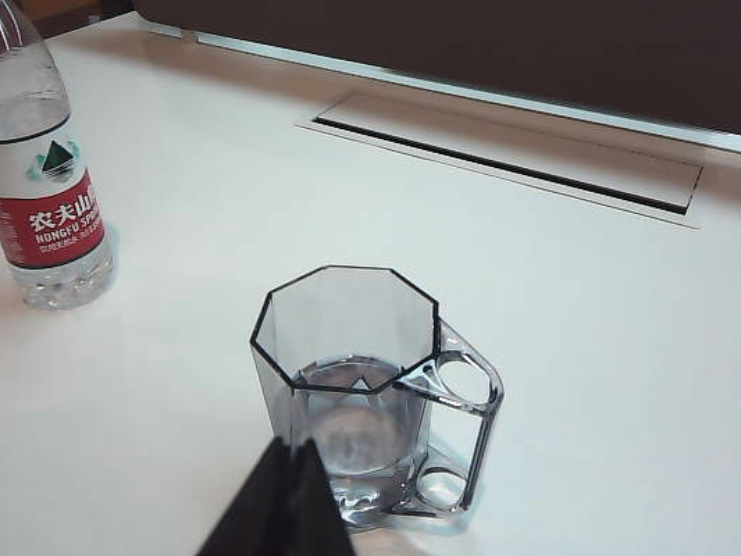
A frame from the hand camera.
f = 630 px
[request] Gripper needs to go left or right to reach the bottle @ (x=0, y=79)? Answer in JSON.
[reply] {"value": "left"}
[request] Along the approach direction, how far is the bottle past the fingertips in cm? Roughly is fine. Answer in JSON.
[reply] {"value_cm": 27}
